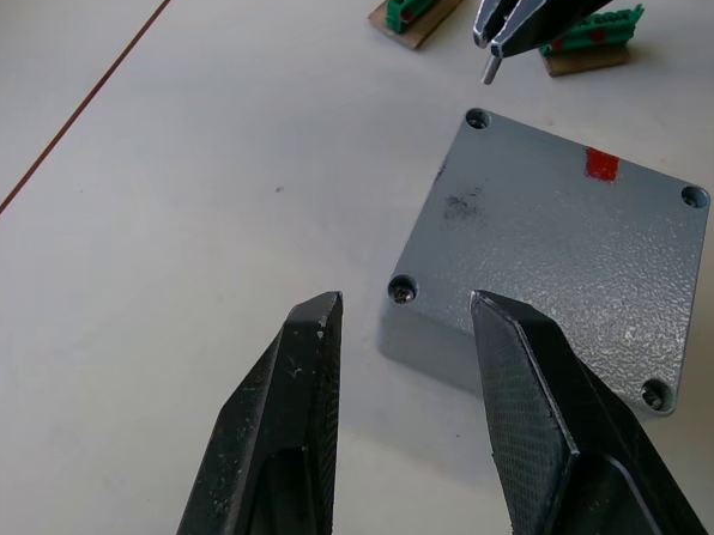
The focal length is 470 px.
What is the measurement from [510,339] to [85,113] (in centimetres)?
21.2

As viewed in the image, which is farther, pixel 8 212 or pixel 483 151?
pixel 8 212

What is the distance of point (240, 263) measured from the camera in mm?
180

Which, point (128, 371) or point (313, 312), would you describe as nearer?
point (313, 312)

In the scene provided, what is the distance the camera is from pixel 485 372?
97mm

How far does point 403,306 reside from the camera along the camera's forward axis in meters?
0.12

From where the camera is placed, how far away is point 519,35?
4.89 inches

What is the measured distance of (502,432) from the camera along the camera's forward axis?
0.08m

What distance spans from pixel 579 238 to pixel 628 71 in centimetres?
14.9

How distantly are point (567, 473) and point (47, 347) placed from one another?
0.566 ft

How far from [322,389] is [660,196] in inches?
4.77

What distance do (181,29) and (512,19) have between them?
17.6cm

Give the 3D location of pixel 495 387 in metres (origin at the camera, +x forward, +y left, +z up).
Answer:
(0.086, -0.025, -0.022)

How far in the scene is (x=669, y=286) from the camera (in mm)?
123

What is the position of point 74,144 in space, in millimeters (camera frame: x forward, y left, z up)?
(201, 121, 53)

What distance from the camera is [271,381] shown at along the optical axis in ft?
0.22

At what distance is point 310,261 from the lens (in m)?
0.18

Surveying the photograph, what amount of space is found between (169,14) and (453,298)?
21.3 cm

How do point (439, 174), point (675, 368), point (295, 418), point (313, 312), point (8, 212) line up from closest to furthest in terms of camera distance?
point (295, 418), point (313, 312), point (675, 368), point (439, 174), point (8, 212)

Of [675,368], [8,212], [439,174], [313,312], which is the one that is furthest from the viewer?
[8,212]

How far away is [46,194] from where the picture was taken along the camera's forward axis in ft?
0.63

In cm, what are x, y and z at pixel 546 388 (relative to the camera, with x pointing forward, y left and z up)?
(6.5, -2.6, -1.7)

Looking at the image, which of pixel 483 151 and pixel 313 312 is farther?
pixel 483 151
